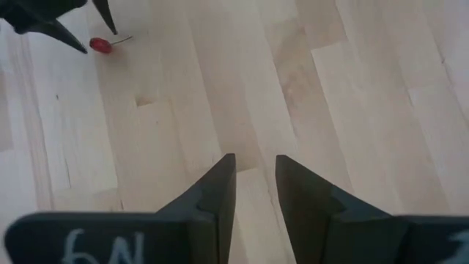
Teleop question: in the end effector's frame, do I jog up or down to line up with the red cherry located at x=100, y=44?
In the gripper frame, pointing straight at the red cherry located at x=100, y=44 requires the gripper to move up.
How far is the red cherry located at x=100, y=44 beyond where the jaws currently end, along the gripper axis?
Along where the gripper points, the separation between its tips and the red cherry located at x=100, y=44 is 23.2cm.
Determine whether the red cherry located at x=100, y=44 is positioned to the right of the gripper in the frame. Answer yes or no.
no
